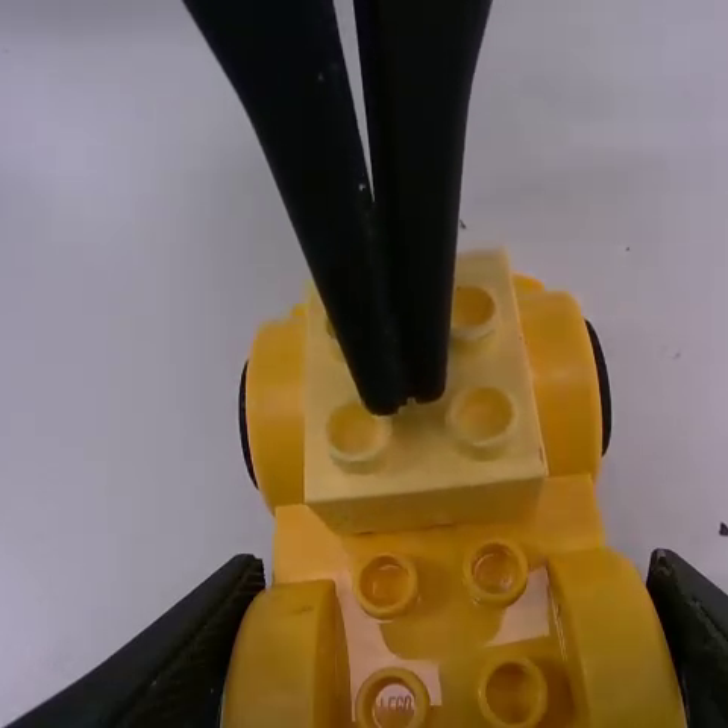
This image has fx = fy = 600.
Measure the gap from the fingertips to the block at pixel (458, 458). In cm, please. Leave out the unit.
3.2
